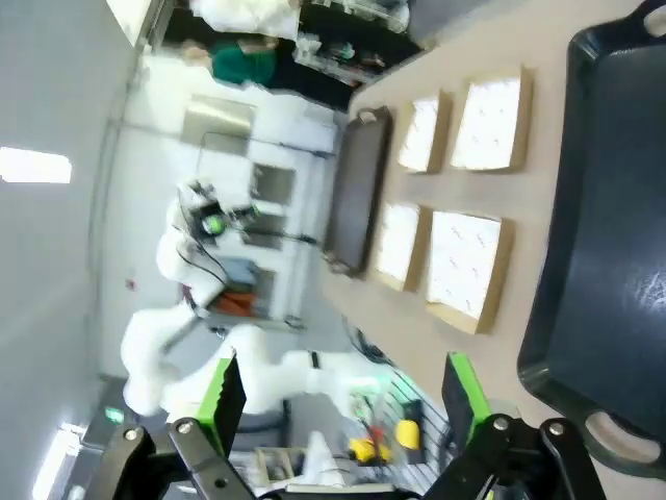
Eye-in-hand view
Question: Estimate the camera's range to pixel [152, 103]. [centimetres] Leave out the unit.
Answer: 348.2

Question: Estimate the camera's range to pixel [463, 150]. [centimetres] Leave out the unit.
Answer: 51.2

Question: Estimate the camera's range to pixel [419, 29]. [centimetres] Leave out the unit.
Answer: 245.5

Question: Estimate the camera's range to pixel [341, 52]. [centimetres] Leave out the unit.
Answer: 275.4

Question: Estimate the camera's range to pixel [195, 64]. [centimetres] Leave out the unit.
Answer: 255.5

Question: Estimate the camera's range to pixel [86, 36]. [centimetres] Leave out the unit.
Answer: 210.0

